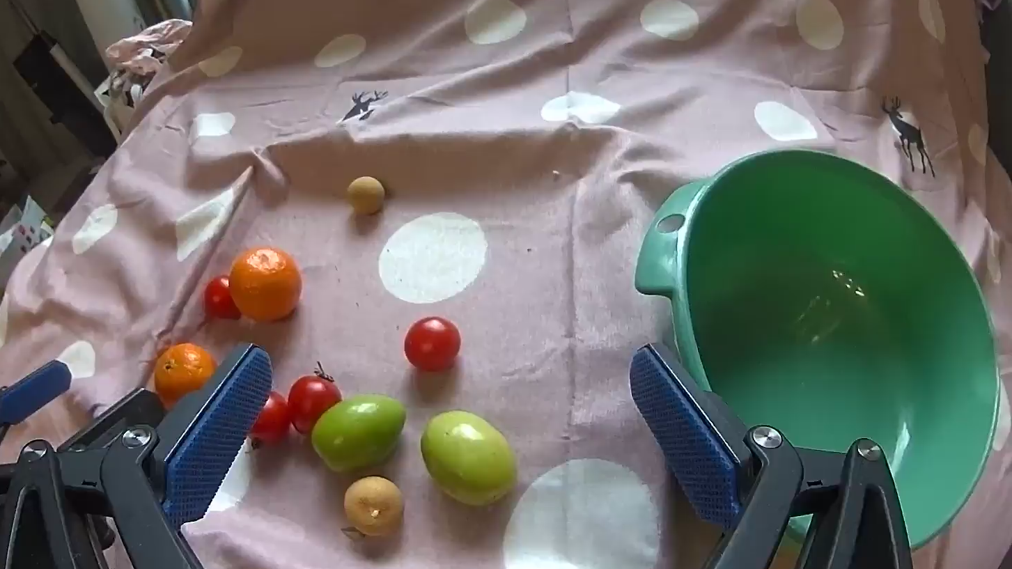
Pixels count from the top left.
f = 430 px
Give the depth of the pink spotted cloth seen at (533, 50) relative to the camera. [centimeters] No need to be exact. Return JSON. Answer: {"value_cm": 39}
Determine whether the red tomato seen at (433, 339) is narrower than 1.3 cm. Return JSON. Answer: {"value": false}
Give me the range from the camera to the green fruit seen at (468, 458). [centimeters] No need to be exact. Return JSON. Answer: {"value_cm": 15}
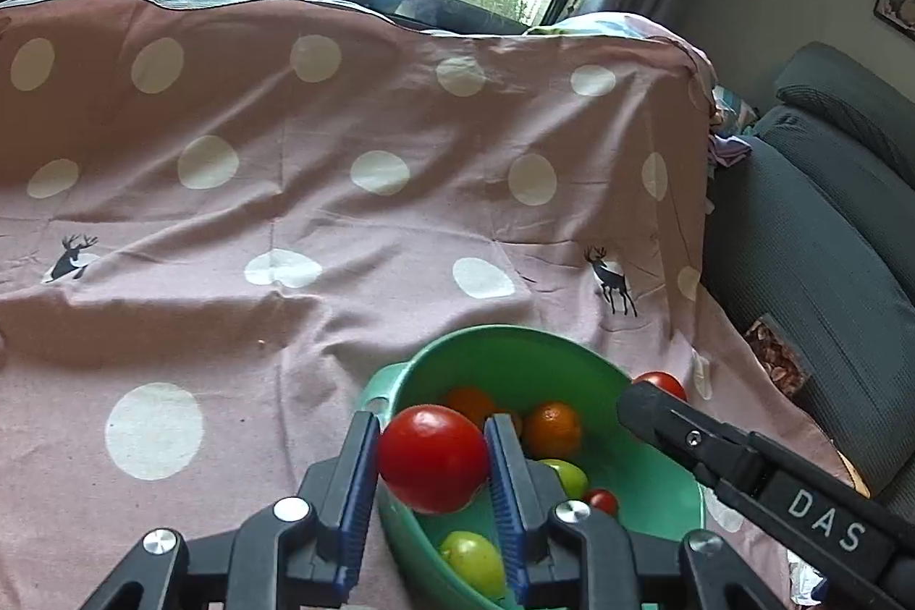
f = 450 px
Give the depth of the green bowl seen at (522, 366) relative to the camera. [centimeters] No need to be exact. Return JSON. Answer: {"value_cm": 30}
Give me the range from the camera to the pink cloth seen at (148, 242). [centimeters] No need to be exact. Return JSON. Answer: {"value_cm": 31}
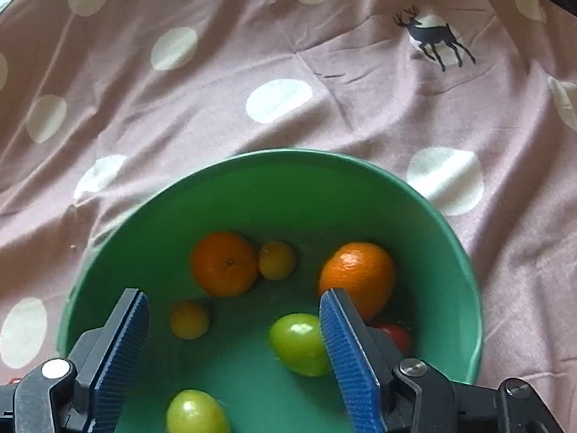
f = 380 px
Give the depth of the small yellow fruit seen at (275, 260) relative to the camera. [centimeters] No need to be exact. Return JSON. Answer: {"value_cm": 24}
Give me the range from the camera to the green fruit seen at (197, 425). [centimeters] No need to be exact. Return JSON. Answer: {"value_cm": 17}
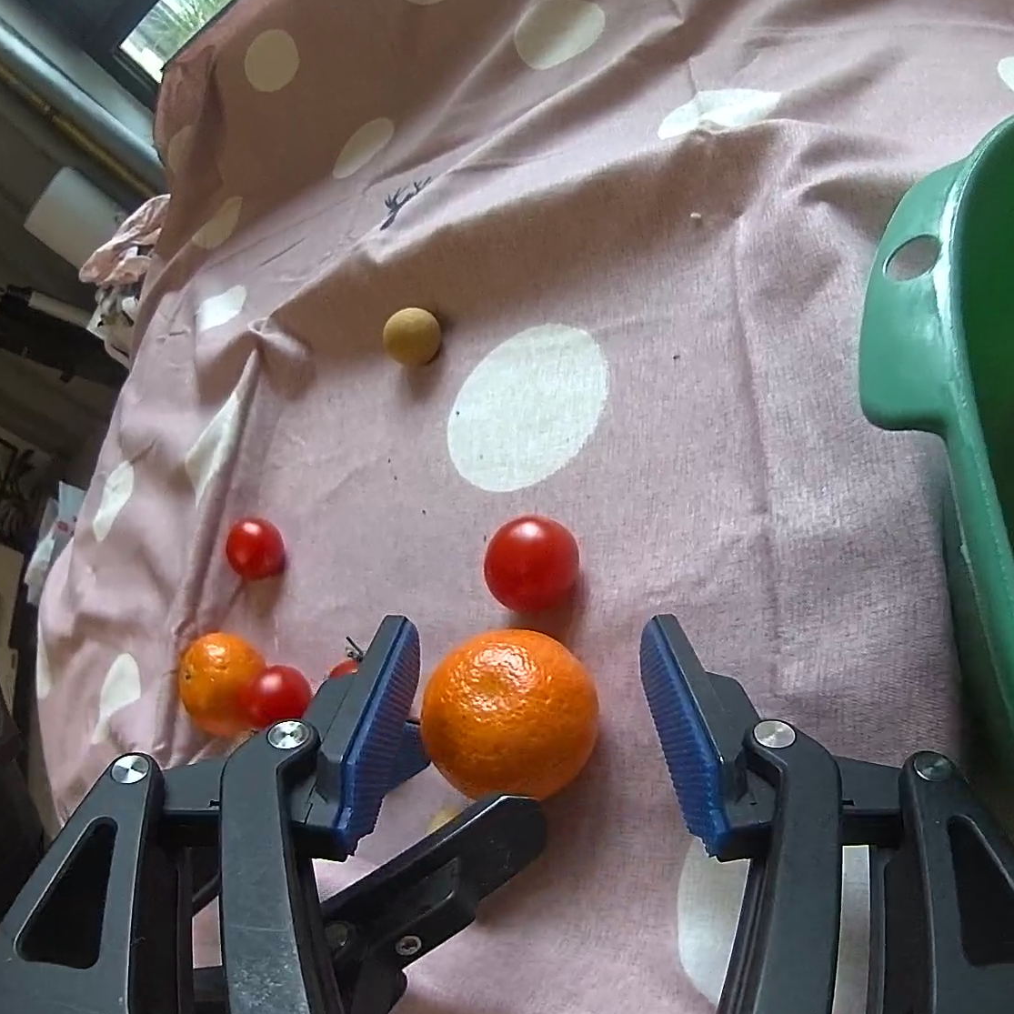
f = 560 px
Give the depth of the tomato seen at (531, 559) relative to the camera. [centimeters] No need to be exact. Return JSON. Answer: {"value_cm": 16}
